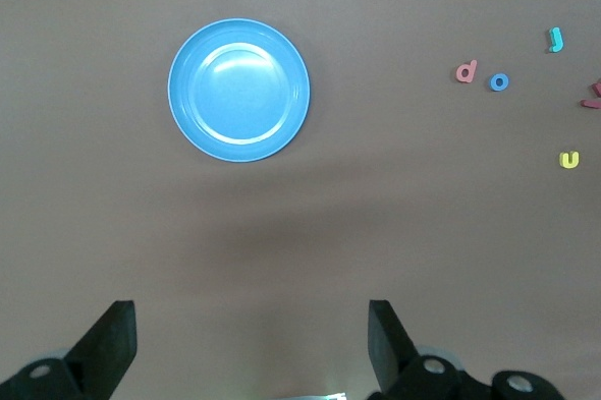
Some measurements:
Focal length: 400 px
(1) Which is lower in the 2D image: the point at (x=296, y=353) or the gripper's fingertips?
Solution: The point at (x=296, y=353)
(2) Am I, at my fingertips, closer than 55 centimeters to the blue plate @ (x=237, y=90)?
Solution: Yep
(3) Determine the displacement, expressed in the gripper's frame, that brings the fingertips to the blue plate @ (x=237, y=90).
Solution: Left: 4.8 centimeters, up: 12.7 centimeters, forward: 41.5 centimeters
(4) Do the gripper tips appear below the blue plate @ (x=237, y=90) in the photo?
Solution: Yep
